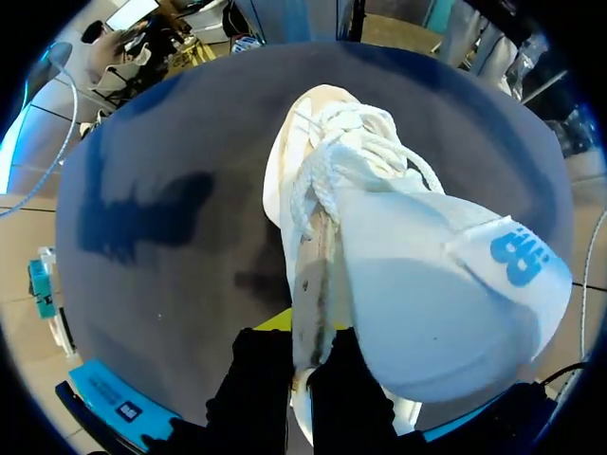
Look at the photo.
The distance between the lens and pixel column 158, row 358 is 21.1 cm.
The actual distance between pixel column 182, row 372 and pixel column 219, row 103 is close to 38.3 cm.
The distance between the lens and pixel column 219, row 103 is 20.5 cm.
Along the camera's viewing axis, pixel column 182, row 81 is 21.5 cm out.
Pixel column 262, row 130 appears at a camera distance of 19.8 cm.
